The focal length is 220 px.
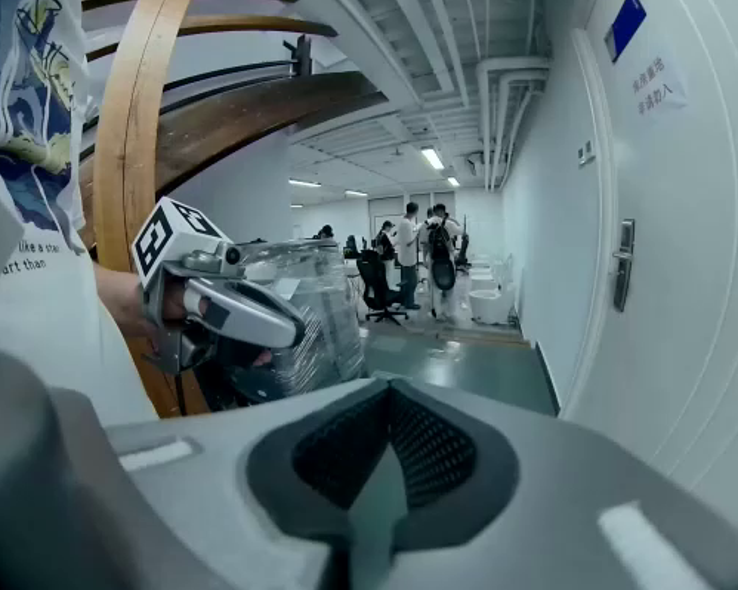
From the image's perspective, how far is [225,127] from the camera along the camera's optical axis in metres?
0.597

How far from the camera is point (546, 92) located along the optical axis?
3.008ft

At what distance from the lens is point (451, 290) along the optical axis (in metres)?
2.853

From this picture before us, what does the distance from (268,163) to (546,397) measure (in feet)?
10.062

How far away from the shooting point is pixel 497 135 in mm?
1848

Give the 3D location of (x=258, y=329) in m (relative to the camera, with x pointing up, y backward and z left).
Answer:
(-0.027, -0.165, 0.085)

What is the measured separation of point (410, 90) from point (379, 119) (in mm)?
580

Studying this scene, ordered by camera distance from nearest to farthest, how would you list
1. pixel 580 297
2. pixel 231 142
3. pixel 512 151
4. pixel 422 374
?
pixel 231 142
pixel 580 297
pixel 422 374
pixel 512 151

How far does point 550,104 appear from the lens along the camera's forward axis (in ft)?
2.972

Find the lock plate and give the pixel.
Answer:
[624, 262]

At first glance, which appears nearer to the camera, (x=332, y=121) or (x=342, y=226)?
(x=332, y=121)

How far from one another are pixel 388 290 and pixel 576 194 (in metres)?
2.209

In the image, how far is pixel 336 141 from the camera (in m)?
2.778

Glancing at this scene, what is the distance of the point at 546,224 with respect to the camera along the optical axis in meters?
1.406

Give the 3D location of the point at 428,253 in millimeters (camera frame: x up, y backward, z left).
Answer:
(531, -2775, -764)

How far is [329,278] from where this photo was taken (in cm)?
115.8

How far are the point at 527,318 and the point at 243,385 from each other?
2516 millimetres

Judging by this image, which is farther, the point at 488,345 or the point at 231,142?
the point at 488,345
